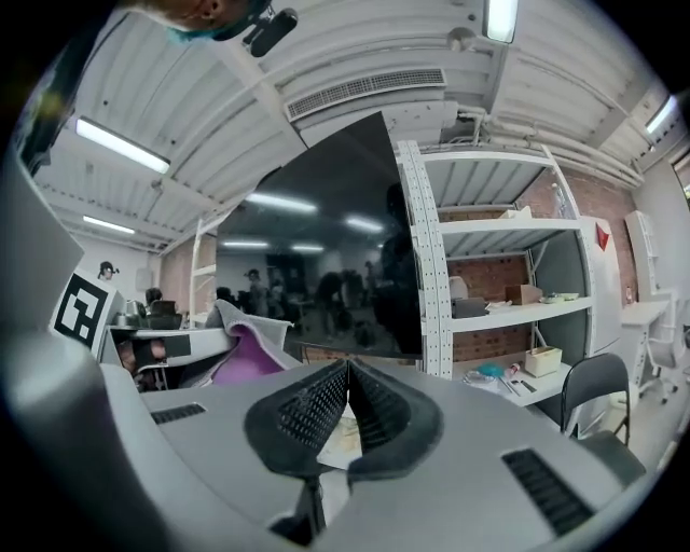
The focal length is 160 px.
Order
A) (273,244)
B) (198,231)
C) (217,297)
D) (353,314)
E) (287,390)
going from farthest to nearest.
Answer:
(198,231)
(217,297)
(273,244)
(353,314)
(287,390)

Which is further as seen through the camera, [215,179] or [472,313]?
[215,179]

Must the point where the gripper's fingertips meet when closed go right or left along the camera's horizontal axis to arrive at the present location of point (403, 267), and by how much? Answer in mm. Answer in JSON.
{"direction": "right", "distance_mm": 135}

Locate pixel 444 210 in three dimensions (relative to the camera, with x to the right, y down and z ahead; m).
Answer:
(0.854, -0.612, 1.293)

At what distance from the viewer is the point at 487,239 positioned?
0.83 metres

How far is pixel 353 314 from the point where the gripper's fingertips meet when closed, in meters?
0.33

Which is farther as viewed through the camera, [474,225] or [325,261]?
[474,225]

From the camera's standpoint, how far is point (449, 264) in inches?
50.05

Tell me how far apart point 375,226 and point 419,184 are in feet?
1.82

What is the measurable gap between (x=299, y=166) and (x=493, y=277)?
161.2cm

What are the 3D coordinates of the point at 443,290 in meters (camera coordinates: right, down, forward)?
(0.411, 0.051, 0.661)

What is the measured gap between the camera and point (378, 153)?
0.40 m

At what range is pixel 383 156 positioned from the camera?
1.294 feet

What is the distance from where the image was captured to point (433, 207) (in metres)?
0.71

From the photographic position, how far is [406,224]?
37.4 cm

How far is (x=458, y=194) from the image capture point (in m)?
1.08

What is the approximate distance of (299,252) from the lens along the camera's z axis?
21.26 inches

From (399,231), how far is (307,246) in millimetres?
292

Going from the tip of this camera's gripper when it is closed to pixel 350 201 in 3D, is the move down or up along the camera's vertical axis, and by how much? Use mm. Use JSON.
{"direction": "up", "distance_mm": 273}

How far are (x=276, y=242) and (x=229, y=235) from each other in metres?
0.53

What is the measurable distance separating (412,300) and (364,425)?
319mm

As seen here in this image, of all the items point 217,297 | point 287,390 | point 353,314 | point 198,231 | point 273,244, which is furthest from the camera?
point 198,231

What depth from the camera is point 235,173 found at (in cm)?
166.4

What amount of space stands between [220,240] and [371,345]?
114.9cm

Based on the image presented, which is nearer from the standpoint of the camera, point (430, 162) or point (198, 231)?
point (430, 162)

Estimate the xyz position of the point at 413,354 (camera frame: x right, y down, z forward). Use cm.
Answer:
(15.3, 18.0, 35.8)

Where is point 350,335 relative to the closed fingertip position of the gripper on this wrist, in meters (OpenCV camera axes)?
(0.011, 0.104, 0.331)
